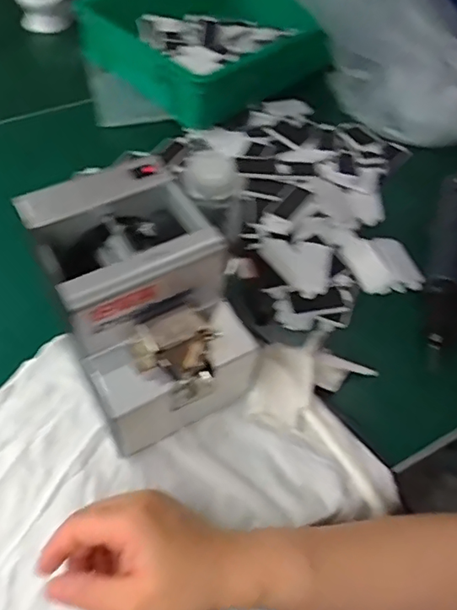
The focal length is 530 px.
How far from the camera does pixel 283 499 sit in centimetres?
43.6

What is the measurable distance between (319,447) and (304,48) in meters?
0.548

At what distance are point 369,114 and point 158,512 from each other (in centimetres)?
59.6

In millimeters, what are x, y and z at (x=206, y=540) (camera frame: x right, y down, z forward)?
(-15, 155, 366)

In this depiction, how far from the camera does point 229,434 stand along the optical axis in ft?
1.502

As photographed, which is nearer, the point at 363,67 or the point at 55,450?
the point at 55,450

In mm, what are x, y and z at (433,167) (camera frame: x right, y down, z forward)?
(255, -172, 665)

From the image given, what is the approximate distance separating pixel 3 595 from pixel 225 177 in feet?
1.173

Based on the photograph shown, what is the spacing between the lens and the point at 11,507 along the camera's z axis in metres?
0.414

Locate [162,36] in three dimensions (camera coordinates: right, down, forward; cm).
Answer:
(-9.0, -36.5, 69.7)

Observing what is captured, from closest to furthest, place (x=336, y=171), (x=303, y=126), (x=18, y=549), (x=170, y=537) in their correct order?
(x=170, y=537)
(x=18, y=549)
(x=336, y=171)
(x=303, y=126)

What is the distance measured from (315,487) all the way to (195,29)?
0.621 metres

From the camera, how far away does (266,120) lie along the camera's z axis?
2.325ft

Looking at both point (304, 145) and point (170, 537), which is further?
point (304, 145)

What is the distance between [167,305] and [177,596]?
193 millimetres

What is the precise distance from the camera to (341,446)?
457 millimetres

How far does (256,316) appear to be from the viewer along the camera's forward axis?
0.534 meters

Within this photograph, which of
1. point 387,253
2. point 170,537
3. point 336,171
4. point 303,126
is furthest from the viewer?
point 303,126

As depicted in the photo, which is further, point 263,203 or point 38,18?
point 38,18

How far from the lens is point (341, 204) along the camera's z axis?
24.74 inches

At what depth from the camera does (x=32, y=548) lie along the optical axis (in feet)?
1.313

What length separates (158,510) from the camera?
1.192 ft

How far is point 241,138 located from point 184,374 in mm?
382
